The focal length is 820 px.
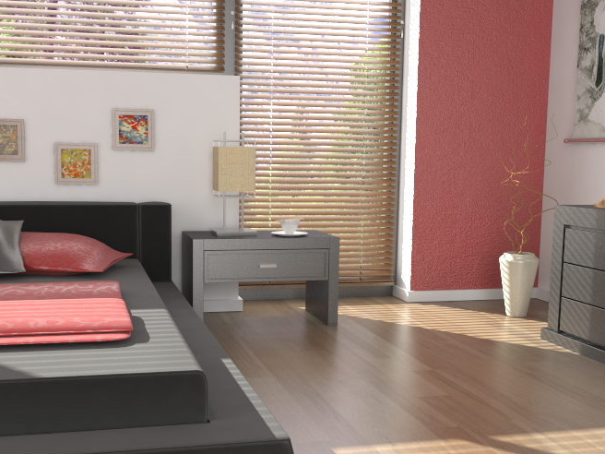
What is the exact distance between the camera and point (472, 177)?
4.64 m

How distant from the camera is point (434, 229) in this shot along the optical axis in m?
4.61

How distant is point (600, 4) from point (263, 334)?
2.40 meters

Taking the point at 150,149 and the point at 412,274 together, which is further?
the point at 412,274

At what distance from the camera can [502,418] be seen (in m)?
2.55

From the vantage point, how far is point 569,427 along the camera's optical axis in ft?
8.14

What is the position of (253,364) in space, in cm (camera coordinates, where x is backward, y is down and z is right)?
(-316, 53, -19)

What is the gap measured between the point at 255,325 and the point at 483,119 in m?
1.79

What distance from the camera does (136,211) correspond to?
3874mm

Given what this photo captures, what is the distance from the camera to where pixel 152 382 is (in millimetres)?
1840

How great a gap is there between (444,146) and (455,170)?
0.49 ft

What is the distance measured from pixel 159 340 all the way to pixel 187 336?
0.60 meters

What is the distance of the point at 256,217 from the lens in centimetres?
452

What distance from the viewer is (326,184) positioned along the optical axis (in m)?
4.66

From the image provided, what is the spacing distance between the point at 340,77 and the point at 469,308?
1468 millimetres

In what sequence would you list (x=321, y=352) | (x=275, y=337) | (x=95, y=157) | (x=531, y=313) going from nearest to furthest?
1. (x=321, y=352)
2. (x=275, y=337)
3. (x=95, y=157)
4. (x=531, y=313)

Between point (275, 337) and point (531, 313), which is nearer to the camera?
point (275, 337)

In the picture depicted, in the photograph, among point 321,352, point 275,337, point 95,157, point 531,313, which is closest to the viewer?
point 321,352

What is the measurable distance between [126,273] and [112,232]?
0.53m

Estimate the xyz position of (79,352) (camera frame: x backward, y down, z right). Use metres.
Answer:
(-2.02, 0.31, -0.56)

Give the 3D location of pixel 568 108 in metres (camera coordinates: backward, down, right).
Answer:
(-4.53, -0.64, 1.45)

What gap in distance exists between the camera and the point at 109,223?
12.6 feet

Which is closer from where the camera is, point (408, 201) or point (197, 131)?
point (197, 131)
